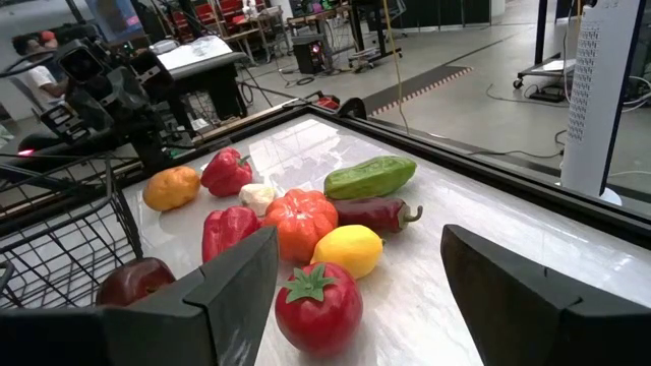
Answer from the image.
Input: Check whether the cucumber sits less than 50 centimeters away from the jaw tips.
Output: yep
